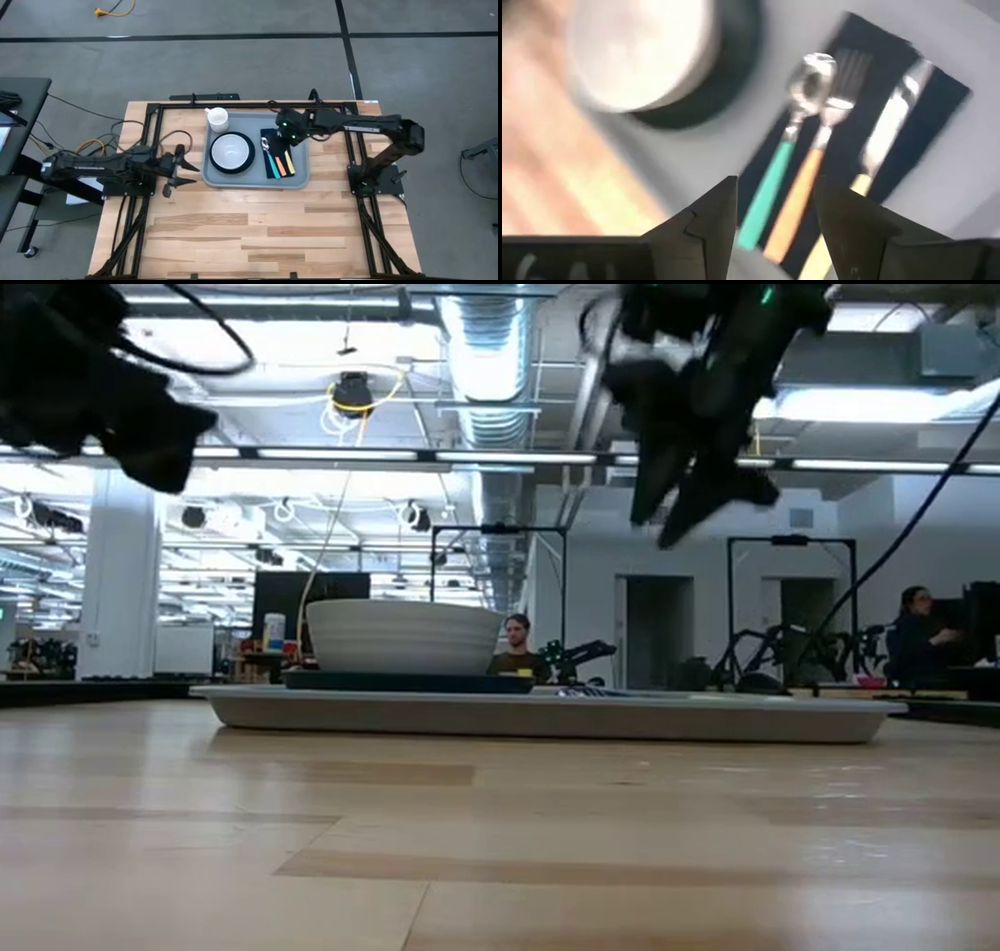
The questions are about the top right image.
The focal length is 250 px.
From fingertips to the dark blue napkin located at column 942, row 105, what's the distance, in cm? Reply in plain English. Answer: The Euclidean distance from the gripper fingertips to the dark blue napkin located at column 942, row 105 is 17.4 cm.
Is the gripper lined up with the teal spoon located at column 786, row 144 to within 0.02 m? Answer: nope
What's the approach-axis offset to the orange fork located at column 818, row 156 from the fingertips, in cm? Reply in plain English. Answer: Only counting the approach direction, the orange fork located at column 818, row 156 is forward of the fingertip plane by 11.0 cm.
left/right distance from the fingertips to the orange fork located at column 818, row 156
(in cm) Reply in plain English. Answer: The TCP must translate sideways to align with the orange fork located at column 818, row 156, by 4.8 cm right.
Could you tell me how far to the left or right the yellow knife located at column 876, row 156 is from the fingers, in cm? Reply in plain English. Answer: For the fingers to line up with the yellow knife located at column 876, row 156, the hand should shift 9.3 cm right.
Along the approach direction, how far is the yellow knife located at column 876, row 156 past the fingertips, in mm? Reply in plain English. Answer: For the fingertips to be even with the yellow knife located at column 876, row 156, the arm must advance 97 mm.
